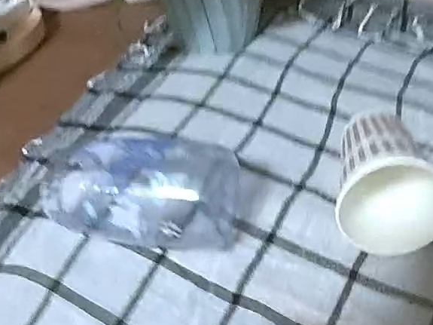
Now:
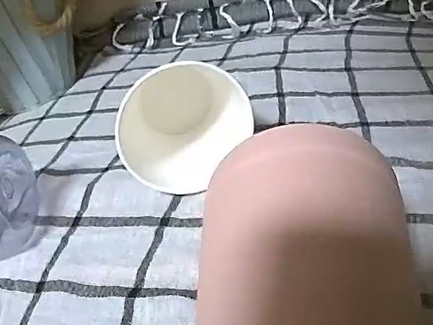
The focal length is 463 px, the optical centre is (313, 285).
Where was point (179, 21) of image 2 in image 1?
[370, 13]
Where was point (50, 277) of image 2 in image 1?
[246, 293]
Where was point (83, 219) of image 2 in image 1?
[277, 239]
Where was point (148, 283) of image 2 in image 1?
out of view
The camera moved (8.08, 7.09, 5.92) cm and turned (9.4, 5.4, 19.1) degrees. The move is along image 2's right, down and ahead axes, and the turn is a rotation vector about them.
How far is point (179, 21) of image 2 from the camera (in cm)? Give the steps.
In image 1: (370, 13)
Lens distortion: too large to triangulate
Estimated depth ~ 45.4 cm
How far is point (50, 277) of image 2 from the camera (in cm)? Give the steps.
In image 1: (246, 293)
Lens distortion: too large to triangulate
Estimated depth ~ 21.2 cm
